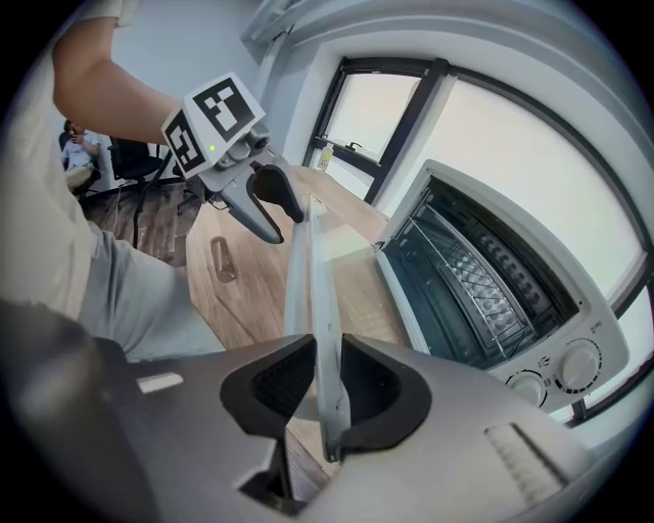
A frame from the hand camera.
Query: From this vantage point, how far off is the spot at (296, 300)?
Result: 14.6 cm
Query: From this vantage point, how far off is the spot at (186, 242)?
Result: 23.2 cm
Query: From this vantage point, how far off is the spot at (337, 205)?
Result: 60.8 cm
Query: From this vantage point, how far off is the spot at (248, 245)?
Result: 28.8 cm
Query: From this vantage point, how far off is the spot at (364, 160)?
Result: 104.7 cm
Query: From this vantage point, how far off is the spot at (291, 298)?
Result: 14.7 cm
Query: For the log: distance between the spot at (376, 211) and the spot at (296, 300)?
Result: 72.5 cm
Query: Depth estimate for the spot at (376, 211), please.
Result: 75.4 cm
